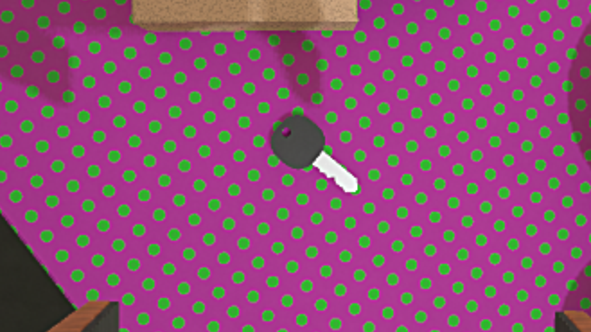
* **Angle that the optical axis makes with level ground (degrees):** 86
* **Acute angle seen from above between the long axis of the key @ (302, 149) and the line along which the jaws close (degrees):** 38
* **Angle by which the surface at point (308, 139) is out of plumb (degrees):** 90
